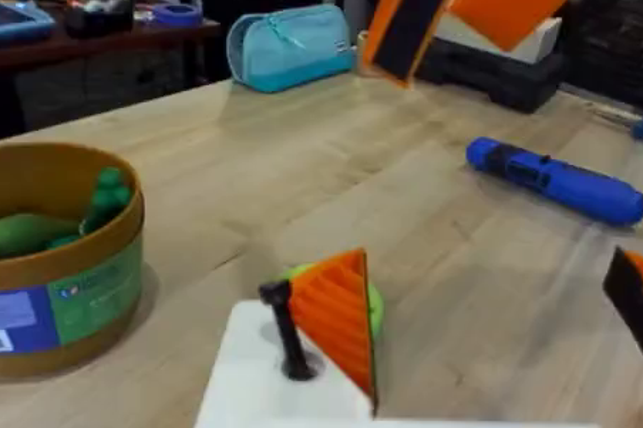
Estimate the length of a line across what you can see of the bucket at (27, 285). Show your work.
Actual size ≈ 15.8 cm
Opposite edges: (32, 142), (32, 376)
Apparent size = 376 − 142 = 234 px
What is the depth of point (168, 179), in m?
0.524
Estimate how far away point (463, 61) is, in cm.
85.0
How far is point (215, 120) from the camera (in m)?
0.654
